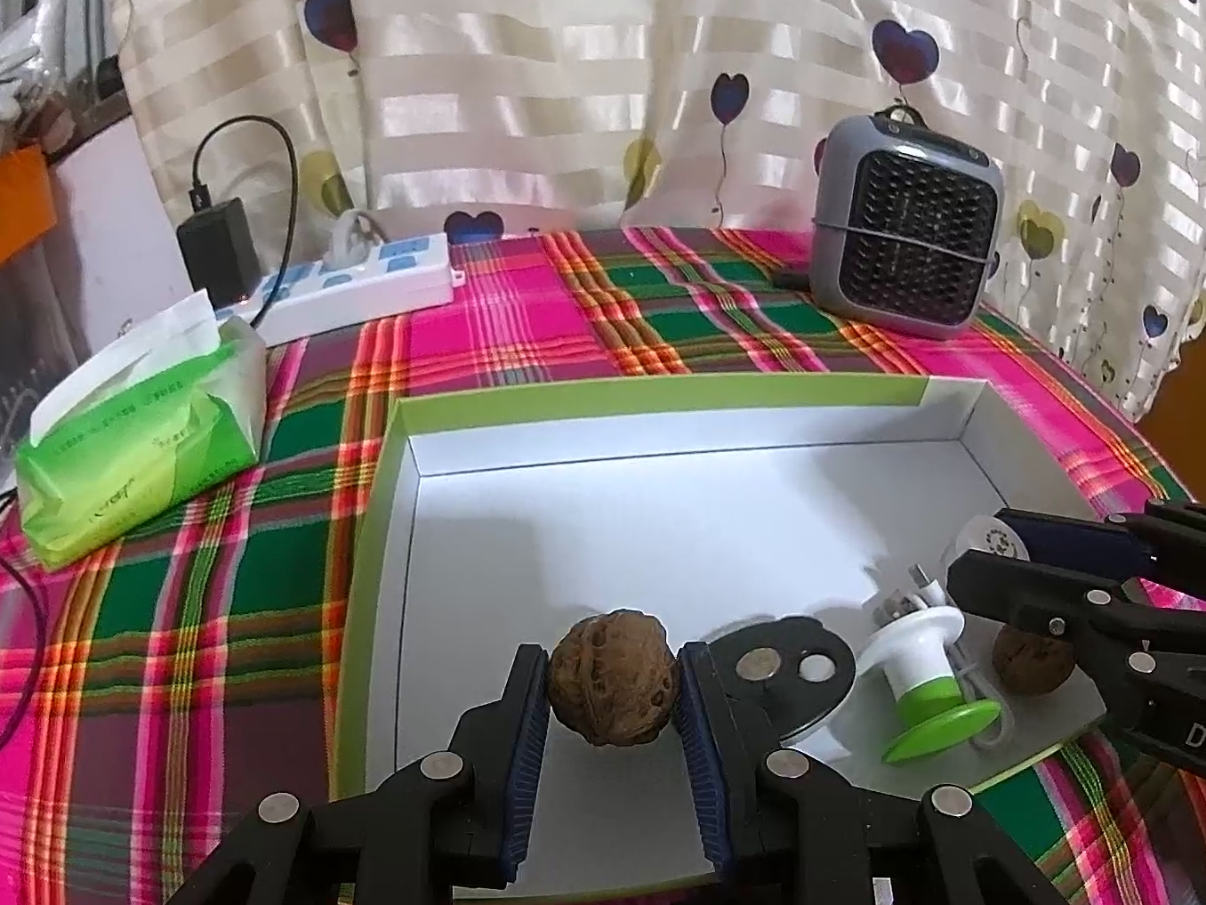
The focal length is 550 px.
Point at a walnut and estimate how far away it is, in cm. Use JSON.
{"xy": [612, 690], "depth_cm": 10.3}
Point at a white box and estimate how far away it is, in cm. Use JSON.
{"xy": [1003, 424], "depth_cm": 18.8}
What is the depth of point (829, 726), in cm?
13.1
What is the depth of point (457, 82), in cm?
26.9
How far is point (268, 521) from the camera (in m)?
0.177
